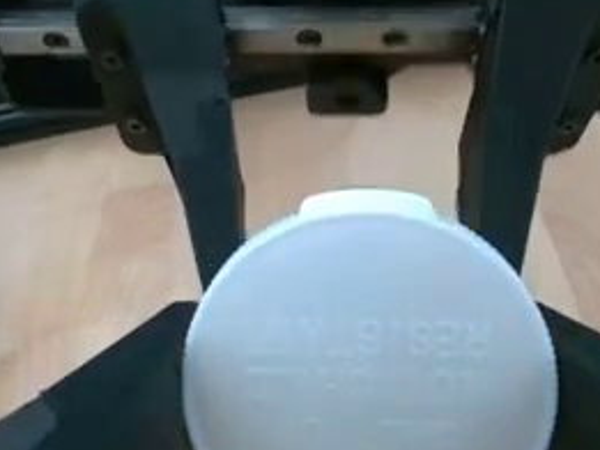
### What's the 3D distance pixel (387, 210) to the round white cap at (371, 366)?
Approximately 18 mm.

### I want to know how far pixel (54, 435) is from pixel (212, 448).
Approximately 27 mm.

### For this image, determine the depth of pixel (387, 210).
Approximately 85 mm.

